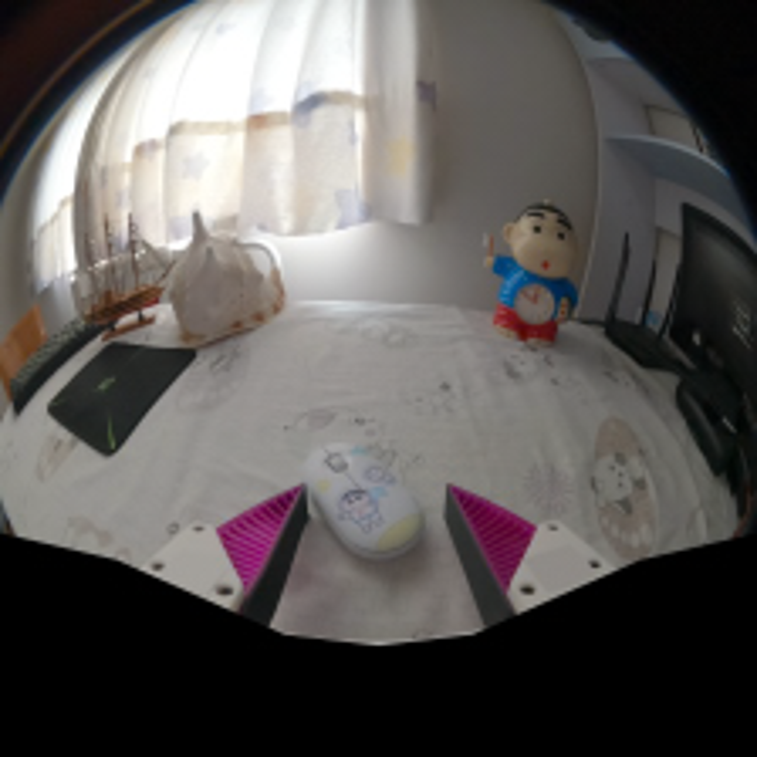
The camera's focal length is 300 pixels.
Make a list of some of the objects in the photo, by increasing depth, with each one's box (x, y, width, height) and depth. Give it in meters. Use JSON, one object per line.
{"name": "white computer mouse", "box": [304, 443, 118, 118], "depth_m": 0.193}
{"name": "white conch shell", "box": [169, 213, 115, 132], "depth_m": 0.349}
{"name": "cartoon boy figurine clock", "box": [483, 199, 95, 146], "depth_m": 0.380}

